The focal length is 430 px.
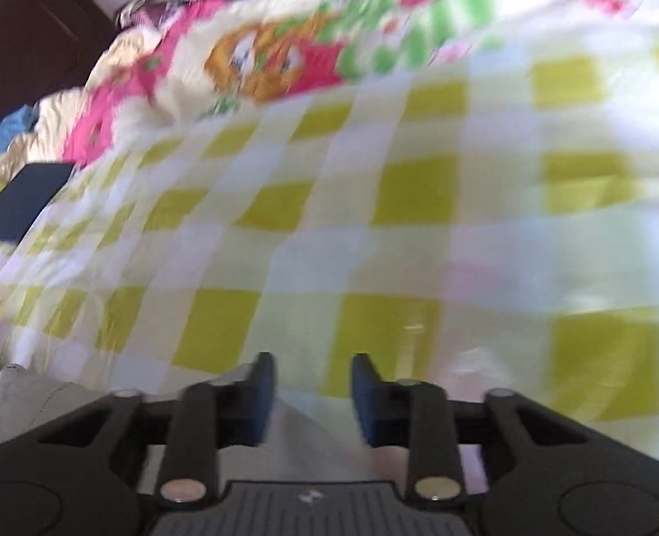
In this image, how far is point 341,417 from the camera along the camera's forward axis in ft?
0.638

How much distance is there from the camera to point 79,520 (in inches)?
1.74

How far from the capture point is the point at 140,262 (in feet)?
1.134

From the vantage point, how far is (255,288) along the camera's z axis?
0.269 metres

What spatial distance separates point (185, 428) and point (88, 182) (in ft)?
2.170

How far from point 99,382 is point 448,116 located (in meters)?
0.336

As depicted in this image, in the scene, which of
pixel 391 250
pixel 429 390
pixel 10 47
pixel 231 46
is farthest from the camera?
pixel 10 47

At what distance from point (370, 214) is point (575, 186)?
0.130m

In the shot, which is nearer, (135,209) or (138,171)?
(135,209)

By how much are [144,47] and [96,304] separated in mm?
1075

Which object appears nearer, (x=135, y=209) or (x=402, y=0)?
(x=135, y=209)

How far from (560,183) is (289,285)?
174 millimetres

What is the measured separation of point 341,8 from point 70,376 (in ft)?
2.035

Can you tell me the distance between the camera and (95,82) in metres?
0.941

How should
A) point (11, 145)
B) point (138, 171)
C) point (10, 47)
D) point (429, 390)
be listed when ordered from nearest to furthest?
point (429, 390) < point (138, 171) < point (11, 145) < point (10, 47)

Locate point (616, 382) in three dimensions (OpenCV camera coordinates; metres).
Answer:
(0.123, 0.049, 0.150)

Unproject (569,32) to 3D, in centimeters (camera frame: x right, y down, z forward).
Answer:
(22.3, -21.3, 30.7)

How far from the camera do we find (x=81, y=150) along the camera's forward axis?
772mm

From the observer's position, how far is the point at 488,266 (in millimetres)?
215

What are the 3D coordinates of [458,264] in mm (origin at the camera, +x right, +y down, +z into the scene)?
(69, -2, 223)

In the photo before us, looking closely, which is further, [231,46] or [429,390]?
[231,46]

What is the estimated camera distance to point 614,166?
0.687 feet

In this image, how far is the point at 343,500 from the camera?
53 mm
